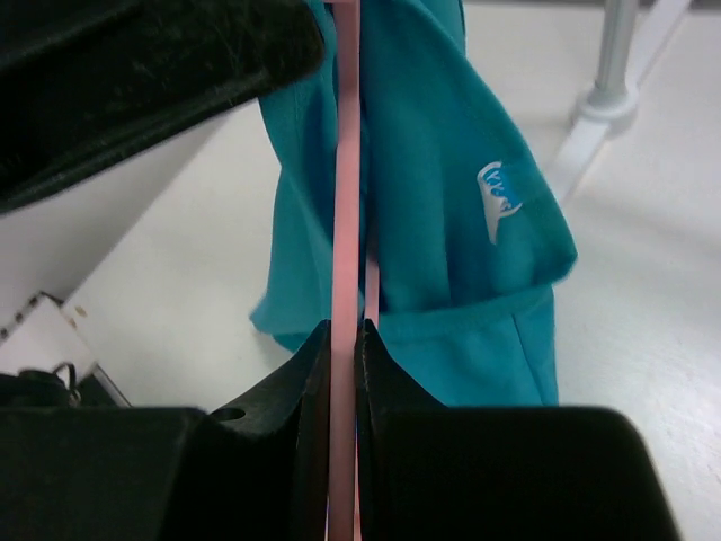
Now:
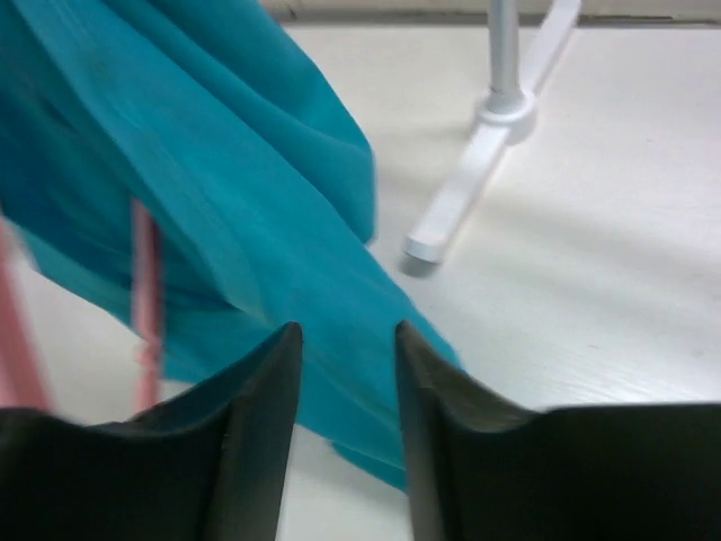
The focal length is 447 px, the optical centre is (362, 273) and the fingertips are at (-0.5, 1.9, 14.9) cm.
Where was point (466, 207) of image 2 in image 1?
[564, 196]
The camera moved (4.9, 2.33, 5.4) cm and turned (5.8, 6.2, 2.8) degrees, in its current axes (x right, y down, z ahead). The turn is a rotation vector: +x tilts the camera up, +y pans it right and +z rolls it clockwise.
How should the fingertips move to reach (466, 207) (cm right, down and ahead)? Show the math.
Match in image 1: (564, 196)
Lens distortion: small
With the camera's turn undone = (564, 196) rotated by (-5.8, -6.2, -2.8) degrees = (503, 236)
Shift in x = 503 − 466 = 37 px
Pixels from centre = 503 − 362 = 141 px
Depth = (focal length × move right − pixels from centre × move ahead) / shift = (447 × 4.9 − 141 × 5.4) / 37 = (2190.3 − 761.4) / 37 = 1428.9 / 37 = 38.6 cm
Right of the camera = (x − centre x) × depth / focal length = (466 − 362) × 38.6 / 447 = 9.0 cm
Down from the camera = (y − centre y) × depth / focal length = (207 − 273) × 38.6 / 447 = -5.7 cm
Offset = (right, down, depth) − fingertips = (9.0, -5.7, 38.6) − (-0.5, 1.9, 14.9) = (9.5, -7.6, 23.7) cm
Would closing now pinch that exact spot? no
